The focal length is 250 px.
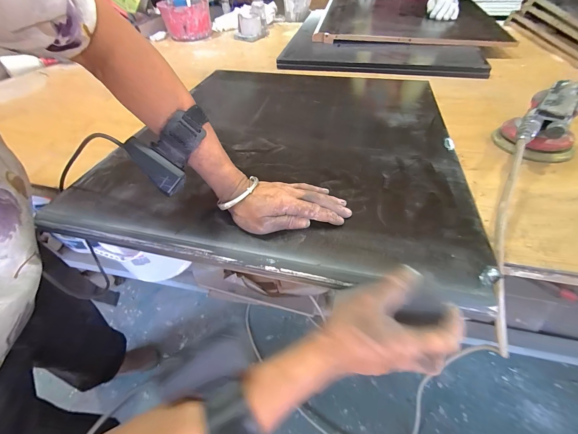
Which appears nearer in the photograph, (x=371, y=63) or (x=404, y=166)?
(x=404, y=166)

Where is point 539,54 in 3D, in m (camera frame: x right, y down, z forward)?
(0.753, -0.488, 0.748)

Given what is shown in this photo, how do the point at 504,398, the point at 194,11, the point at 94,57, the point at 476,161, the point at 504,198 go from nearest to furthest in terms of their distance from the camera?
the point at 94,57 < the point at 504,198 < the point at 476,161 < the point at 504,398 < the point at 194,11

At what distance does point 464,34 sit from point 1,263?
1.13 m

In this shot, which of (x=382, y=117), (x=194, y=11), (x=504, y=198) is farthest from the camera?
(x=194, y=11)

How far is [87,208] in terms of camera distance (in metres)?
0.34

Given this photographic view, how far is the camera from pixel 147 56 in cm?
24.0

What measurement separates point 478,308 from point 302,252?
183 mm

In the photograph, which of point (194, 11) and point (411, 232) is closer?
point (411, 232)

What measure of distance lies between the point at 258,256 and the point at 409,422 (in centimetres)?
85.3

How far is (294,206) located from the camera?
29.3 cm

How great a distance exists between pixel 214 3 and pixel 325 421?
182.8 centimetres

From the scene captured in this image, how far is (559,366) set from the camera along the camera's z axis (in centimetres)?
85.3

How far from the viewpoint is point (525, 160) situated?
405 mm

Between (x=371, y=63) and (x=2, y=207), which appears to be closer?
(x=2, y=207)

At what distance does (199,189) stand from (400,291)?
29.2 centimetres

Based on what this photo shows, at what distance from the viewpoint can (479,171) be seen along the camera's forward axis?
1.298ft

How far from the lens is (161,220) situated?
1.063 feet

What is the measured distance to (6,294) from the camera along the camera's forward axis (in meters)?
0.19

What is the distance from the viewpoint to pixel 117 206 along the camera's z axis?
34.5cm

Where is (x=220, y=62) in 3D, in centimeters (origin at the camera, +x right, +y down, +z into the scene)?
(-23.4, -52.6, 84.5)

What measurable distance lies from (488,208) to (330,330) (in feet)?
0.95

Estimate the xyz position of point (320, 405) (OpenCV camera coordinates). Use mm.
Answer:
(104, 612, 806)
